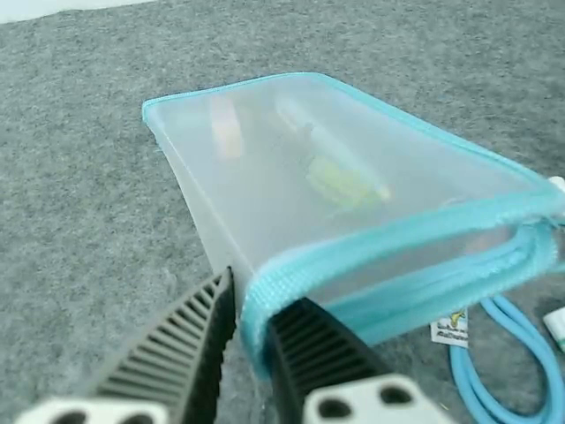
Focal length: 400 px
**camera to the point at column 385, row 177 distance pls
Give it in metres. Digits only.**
0.187

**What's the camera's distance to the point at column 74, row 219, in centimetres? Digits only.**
21.8

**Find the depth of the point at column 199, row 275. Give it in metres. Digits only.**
0.199

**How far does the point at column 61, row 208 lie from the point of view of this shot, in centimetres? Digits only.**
22.2

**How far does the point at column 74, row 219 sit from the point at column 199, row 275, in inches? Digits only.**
3.1

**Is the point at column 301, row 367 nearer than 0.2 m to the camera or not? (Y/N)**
Y.

